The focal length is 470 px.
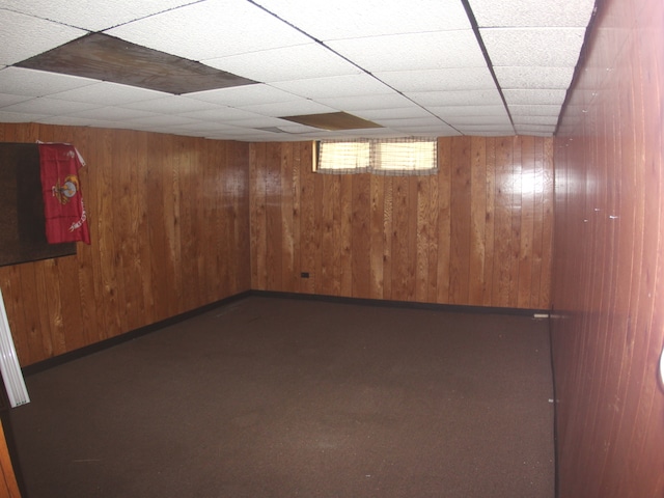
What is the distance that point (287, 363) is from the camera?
4273 mm

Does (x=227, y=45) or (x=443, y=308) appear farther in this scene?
(x=443, y=308)

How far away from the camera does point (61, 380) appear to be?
388 centimetres

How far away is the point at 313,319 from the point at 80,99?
3593mm

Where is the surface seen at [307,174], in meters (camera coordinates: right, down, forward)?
(-0.33, -1.01, 6.43)

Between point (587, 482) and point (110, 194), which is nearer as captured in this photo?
point (587, 482)

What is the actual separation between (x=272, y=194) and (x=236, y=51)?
4755 mm

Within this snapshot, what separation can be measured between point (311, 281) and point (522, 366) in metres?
3.19

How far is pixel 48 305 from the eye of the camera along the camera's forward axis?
4.08 metres

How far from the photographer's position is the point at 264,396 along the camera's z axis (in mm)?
3588

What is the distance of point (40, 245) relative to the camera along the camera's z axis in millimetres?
3971

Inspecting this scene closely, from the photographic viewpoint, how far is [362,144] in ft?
19.9

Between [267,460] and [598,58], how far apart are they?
2.52 meters

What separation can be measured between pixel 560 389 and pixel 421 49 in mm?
2156

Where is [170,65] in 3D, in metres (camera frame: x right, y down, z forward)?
(-0.73, -0.83, 2.14)

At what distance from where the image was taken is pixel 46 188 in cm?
391

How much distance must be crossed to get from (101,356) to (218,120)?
2.45 metres

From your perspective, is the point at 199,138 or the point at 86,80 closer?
the point at 86,80

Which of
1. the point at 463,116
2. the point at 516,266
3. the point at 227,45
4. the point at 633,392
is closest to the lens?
the point at 633,392

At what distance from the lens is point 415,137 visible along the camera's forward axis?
570cm

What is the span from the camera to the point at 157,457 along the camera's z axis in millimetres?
2770

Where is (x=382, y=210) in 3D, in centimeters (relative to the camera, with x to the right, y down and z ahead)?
(65, -50, 609)

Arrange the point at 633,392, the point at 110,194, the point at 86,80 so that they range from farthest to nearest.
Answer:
1. the point at 110,194
2. the point at 86,80
3. the point at 633,392
